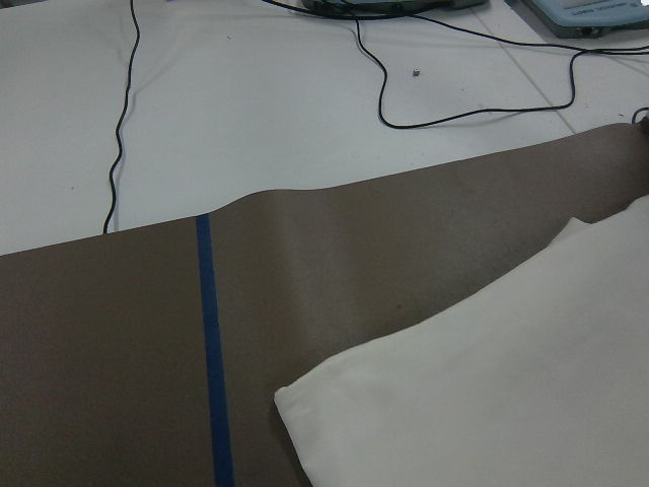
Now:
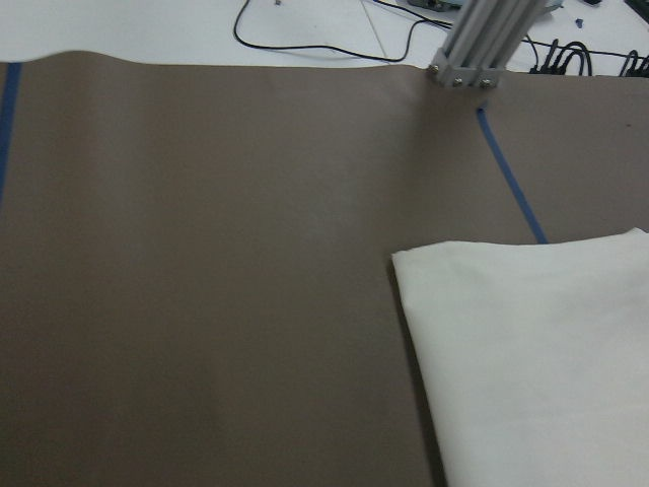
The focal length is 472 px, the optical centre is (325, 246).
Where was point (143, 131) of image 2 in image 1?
[341, 269]
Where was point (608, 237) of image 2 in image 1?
out of view
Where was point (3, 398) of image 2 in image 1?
out of view
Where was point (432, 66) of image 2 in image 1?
[645, 118]
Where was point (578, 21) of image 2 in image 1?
out of view
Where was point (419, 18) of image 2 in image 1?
[576, 51]
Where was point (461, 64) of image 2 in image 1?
out of view
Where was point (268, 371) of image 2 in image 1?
out of view
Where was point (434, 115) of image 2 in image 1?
out of view
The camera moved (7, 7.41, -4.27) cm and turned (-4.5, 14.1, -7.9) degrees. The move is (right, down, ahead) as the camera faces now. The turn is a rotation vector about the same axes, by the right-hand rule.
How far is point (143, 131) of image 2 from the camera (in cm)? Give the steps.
In image 1: (341, 269)
Lens distortion: small
Without the rotation = (341, 269) rotated by (4.5, -14.1, 7.9) degrees = (223, 226)
Parallax in y = 226 - 131 = 95 px
Pixels from centre = 226 - 246 = -20 px
Depth = (focal length * move down - pixels from centre * move ahead) / parallax = (472 * 7.41 - (-20) * (-4.27)) / 95 = (3497.52 - 85.4) / 95 = 3412.12 / 95 = 35.9 cm
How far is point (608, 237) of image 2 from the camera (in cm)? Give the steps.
In image 1: out of view, so can't triangulate
Depth by eye: about 40.5 cm
